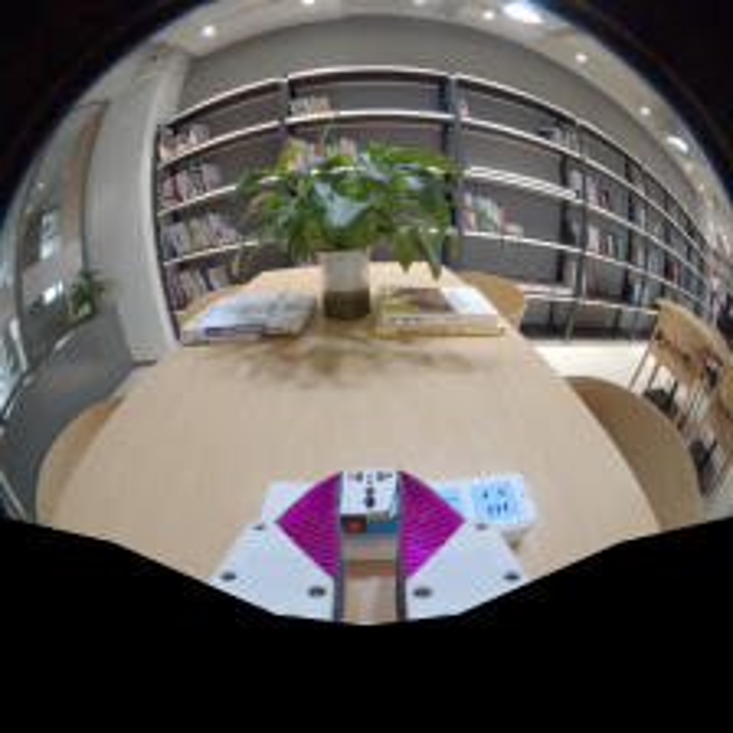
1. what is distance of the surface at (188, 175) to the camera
approx. 139.2 cm
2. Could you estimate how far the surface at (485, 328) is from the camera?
approx. 45.5 cm
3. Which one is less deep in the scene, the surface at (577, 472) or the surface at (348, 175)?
the surface at (577, 472)
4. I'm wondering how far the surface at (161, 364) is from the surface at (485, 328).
approx. 58.0 cm
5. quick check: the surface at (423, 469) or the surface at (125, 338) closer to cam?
the surface at (423, 469)
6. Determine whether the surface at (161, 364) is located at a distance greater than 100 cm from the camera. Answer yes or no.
no
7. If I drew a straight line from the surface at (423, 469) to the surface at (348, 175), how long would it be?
approx. 43.0 cm
